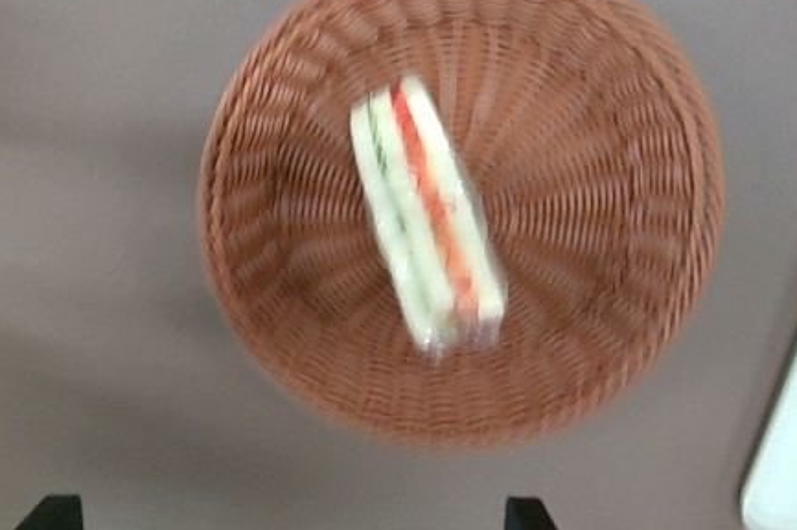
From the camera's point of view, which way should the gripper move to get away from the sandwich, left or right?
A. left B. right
A
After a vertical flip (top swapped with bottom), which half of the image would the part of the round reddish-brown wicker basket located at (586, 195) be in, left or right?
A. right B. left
A
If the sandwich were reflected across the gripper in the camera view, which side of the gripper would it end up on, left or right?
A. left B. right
A
